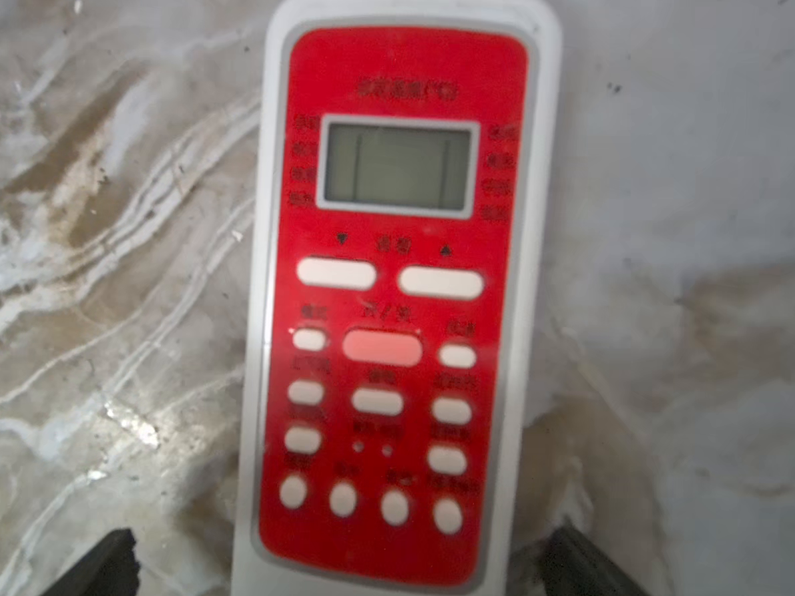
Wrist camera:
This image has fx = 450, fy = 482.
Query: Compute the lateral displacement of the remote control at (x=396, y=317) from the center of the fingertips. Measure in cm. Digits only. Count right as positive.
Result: 1.1
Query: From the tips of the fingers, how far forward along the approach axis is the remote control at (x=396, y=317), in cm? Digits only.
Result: 1.2
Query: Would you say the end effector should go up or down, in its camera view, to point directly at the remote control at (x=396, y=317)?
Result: up
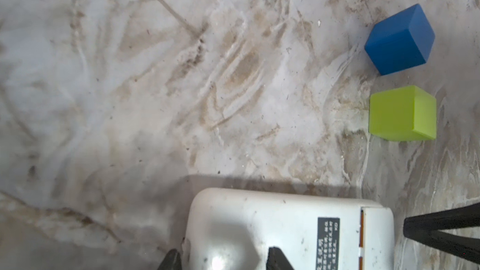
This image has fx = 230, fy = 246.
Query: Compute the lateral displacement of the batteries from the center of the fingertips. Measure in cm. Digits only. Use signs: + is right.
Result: 8.3
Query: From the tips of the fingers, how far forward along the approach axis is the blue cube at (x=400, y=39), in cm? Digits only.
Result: 10.9
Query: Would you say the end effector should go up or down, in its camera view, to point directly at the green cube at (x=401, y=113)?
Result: up
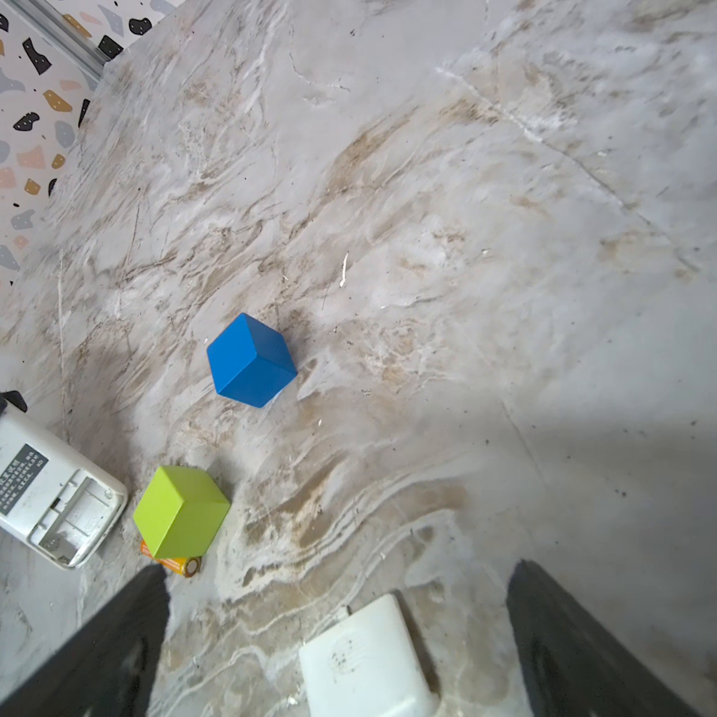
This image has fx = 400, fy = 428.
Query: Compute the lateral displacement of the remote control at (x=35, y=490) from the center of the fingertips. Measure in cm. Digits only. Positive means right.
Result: -18.1
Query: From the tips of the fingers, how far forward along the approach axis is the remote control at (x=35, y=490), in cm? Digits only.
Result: 12.3
